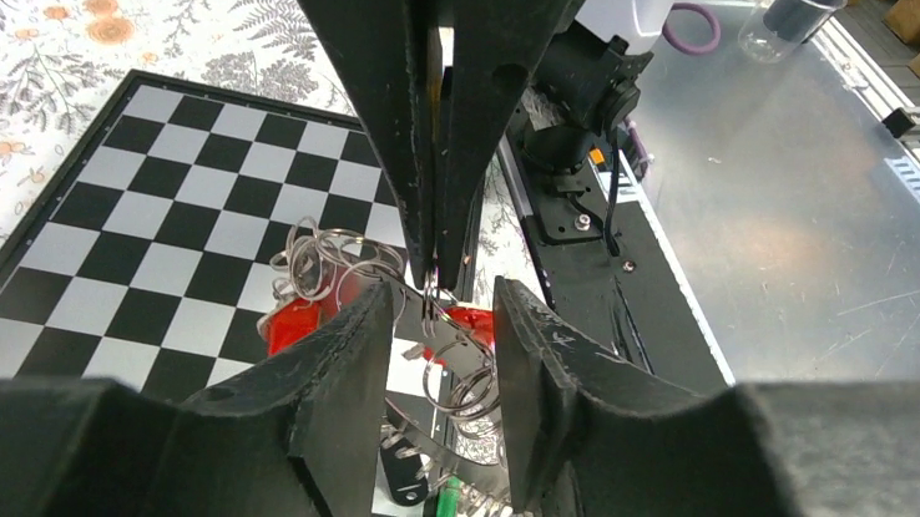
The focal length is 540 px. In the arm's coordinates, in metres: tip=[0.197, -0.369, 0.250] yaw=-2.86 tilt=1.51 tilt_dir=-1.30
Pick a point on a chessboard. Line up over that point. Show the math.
Chessboard: pixel (121, 295)
Going straight down, the gripper lands at: (441, 291)
Offset right in the picture ≈ -0.181 m
Offset up in the picture ≈ 0.094 m
Picture right, in the arm's axes = (cos(yaw), sin(yaw)) = (cos(-2.86), sin(-2.86)) = (-0.961, -0.278)
Picture up, in the arm's axes = (-sin(yaw), cos(yaw)) = (0.278, -0.961)
Move = offset right × picture right + offset up × picture up = -0.181 × (-0.961, -0.278) + 0.094 × (0.278, -0.961) = (0.200, -0.040) m
Goal = tip + move = (0.197, -0.369) + (0.200, -0.040) = (0.397, -0.409) m
Length of the move = √(0.200² + (-0.040)²) = 0.204 m
Lined up to begin with (within 0.02 m)? 0.204 ≥ 0.02, so no
